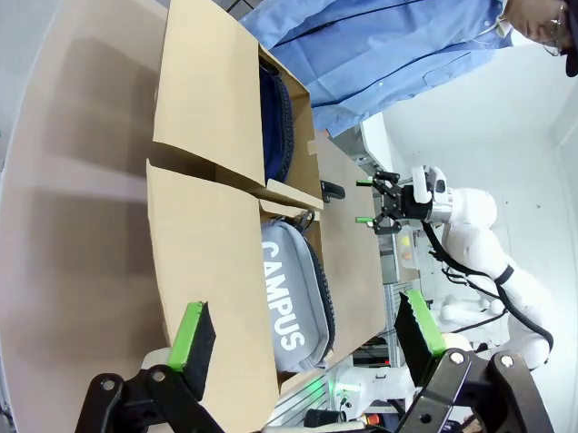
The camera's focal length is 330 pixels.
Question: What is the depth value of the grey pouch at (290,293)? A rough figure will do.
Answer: About 16 inches.

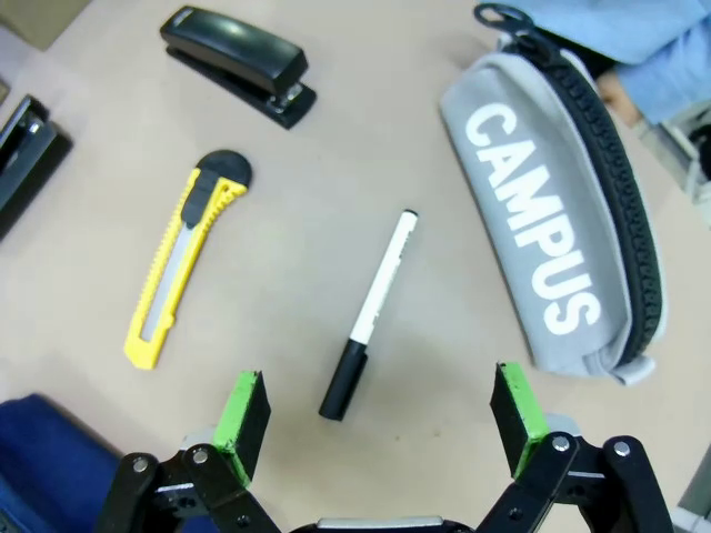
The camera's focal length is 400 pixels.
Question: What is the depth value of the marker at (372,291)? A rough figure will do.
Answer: About 10 inches.

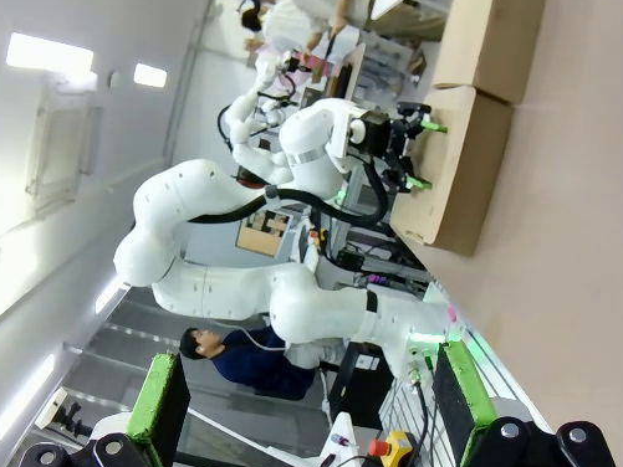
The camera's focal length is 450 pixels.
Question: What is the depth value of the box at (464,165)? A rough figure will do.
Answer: About 25 inches.

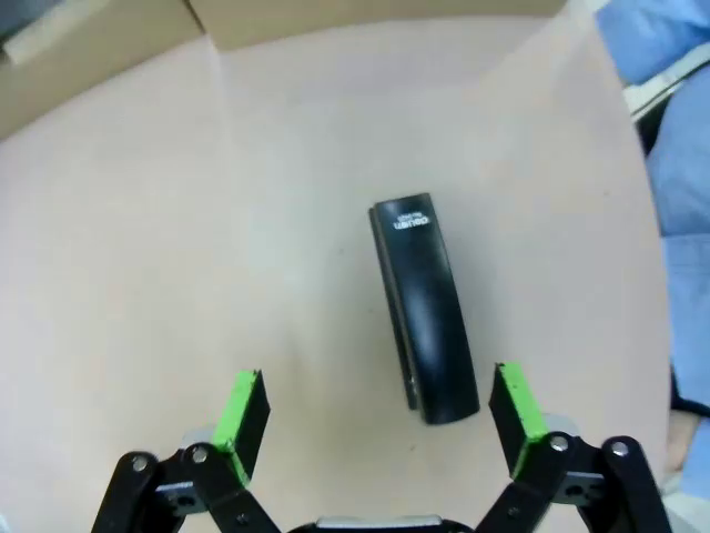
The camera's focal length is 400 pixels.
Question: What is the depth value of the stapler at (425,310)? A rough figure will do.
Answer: About 7 inches.

